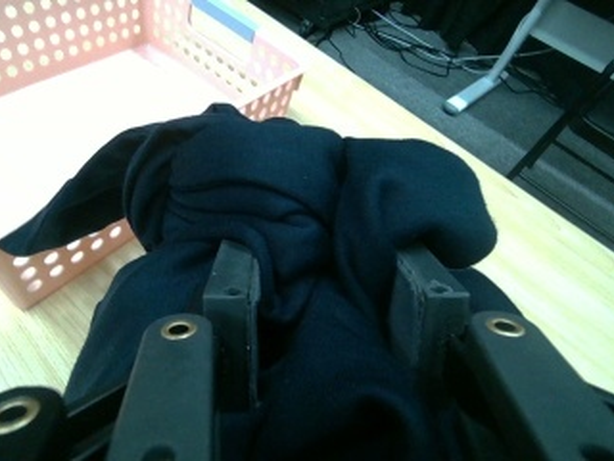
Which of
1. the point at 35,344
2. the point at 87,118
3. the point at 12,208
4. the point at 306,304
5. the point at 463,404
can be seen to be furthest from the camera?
the point at 87,118

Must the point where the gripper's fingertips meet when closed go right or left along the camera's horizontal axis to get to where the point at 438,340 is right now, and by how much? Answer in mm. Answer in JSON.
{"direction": "right", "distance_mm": 23}

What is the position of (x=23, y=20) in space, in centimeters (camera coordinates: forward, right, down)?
(32.4, -23.2, -17.2)

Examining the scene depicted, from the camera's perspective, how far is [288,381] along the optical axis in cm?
8.1

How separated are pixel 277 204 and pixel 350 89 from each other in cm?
43.6

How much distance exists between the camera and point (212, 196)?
0.327ft

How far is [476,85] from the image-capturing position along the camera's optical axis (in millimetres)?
1776

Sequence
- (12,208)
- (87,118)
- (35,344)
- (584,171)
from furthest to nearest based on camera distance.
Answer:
(584,171) > (87,118) > (12,208) > (35,344)

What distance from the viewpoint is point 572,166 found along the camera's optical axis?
162.2cm

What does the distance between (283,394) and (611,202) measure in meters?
1.82

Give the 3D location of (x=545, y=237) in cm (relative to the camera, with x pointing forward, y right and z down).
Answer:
(43.5, 24.0, 0.7)

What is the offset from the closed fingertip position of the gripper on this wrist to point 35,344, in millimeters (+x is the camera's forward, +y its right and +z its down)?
(134, -169, 64)

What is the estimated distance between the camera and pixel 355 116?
46.9 cm

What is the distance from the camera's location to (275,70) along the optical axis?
375 millimetres

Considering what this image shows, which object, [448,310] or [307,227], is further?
[307,227]

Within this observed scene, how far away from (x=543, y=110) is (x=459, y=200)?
209.0cm

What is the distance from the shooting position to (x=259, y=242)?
3.63 inches

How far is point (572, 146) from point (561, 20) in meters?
0.48

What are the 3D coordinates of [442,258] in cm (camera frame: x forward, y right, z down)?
(9.6, 3.0, 0.6)

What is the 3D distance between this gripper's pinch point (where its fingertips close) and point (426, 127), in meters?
0.42

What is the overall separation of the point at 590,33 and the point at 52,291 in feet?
6.43

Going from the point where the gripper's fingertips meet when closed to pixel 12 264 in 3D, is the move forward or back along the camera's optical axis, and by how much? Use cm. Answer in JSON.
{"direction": "forward", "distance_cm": 10.0}

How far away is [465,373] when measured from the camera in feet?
0.24

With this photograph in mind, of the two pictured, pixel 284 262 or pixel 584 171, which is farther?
pixel 584 171

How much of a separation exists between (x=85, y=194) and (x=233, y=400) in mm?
129

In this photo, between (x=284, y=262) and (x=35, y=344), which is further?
(x=35, y=344)

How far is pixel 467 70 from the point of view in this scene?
1.92m
